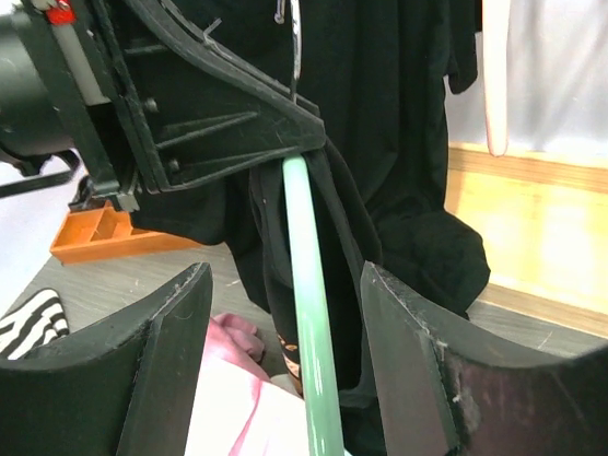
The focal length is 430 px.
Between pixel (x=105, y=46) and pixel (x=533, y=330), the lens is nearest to pixel (x=105, y=46).
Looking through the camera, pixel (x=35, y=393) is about 49 mm away.
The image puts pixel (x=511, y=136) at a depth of 713 mm.
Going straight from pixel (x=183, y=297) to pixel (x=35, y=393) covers 63 mm.
